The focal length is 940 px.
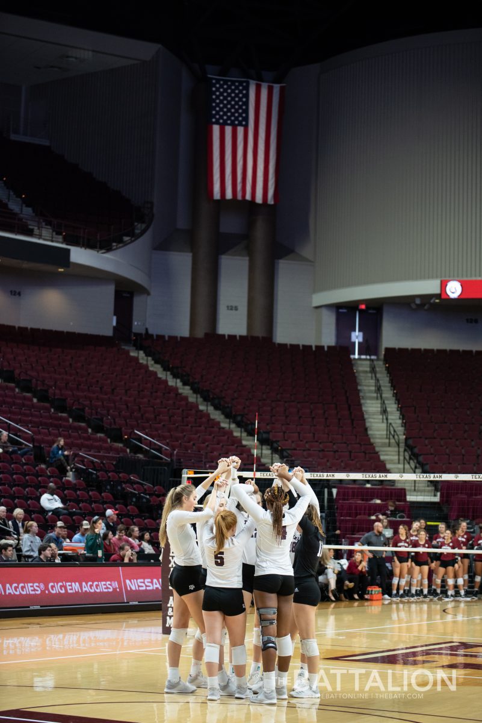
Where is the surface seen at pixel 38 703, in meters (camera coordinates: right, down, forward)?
(-1.69, 2.85, 7.82)

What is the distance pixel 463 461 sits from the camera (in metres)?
27.5

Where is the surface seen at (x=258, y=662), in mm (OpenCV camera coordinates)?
(162, 2783, 8672)

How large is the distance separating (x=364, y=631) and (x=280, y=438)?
13.5 metres

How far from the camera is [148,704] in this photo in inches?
312

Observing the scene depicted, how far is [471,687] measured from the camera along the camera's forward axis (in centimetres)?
895

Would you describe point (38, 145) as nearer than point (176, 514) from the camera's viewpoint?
No

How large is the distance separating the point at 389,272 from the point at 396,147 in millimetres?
4493

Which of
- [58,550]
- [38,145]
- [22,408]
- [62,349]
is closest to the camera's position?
[58,550]

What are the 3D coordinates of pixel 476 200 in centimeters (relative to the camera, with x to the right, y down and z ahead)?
(815, -555, 3244)

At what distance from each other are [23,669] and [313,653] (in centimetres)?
327

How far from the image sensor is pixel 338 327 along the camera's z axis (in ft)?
117

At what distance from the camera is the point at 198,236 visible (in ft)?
113

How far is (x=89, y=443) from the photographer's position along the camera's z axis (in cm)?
2347

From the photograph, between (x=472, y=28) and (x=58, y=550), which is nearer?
(x=58, y=550)

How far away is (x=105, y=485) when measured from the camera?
21125mm

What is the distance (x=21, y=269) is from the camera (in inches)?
1219

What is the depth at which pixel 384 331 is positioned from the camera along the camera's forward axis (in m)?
35.2

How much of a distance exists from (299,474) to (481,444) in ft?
68.8

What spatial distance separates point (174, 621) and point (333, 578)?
1147cm

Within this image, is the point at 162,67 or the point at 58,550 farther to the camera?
the point at 162,67

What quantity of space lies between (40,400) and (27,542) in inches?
397

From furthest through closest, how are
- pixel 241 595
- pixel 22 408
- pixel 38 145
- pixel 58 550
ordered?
pixel 38 145, pixel 22 408, pixel 58 550, pixel 241 595
